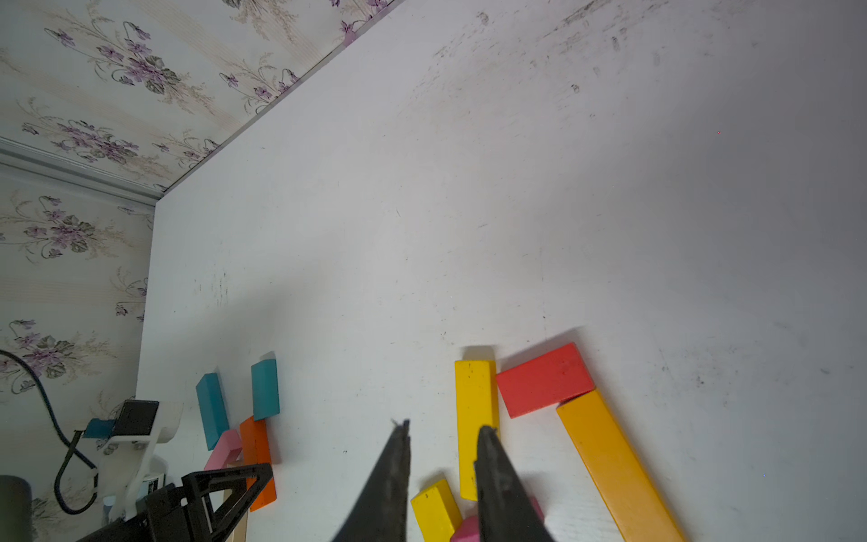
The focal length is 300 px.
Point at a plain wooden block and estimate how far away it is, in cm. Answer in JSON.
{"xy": [435, 506], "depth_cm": 23.0}
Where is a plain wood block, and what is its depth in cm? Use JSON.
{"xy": [636, 506], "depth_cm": 17.3}
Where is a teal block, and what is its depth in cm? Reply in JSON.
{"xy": [266, 398], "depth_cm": 34.2}
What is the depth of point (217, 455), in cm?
36.8
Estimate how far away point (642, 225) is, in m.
0.210
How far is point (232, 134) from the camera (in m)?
0.558
